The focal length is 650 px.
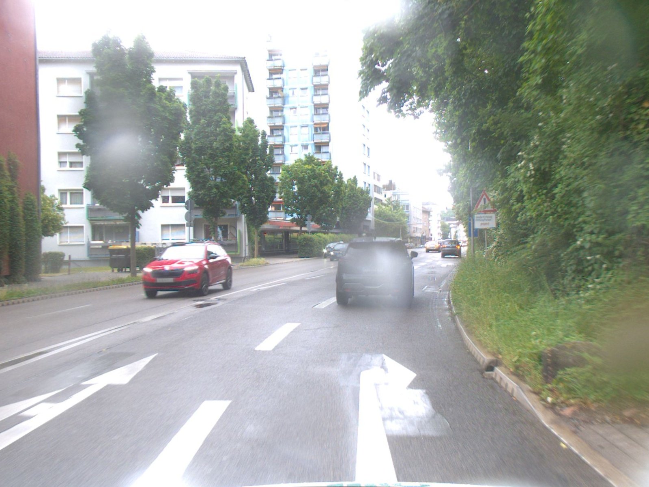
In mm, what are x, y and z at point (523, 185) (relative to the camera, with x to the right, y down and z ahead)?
(3056, -856, 9982)

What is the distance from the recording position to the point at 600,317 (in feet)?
23.8

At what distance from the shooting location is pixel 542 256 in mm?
11619

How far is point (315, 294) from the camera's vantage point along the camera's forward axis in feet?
60.5

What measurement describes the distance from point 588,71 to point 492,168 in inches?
336

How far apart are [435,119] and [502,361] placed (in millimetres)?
36145

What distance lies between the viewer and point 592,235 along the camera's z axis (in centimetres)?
747

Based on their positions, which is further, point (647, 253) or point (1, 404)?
point (647, 253)

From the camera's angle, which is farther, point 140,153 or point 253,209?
point 253,209

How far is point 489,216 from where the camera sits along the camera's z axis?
22.4m

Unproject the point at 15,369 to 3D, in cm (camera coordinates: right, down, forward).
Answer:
(-378, 146, 815)

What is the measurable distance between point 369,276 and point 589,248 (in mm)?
6002

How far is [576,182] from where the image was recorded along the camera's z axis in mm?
9252

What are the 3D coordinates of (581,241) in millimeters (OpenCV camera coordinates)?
(3623, -29, 9126)

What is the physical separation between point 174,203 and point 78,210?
7.37 m

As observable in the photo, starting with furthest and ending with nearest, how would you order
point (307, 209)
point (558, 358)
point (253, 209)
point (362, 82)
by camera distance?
point (307, 209) > point (253, 209) > point (362, 82) > point (558, 358)

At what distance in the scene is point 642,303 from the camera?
271 inches

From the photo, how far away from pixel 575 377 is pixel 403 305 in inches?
372

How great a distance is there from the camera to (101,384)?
23.6 feet

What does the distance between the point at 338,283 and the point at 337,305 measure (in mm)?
630

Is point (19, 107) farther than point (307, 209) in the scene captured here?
No

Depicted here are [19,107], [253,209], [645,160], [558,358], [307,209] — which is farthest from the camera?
[307,209]

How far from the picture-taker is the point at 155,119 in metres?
27.8
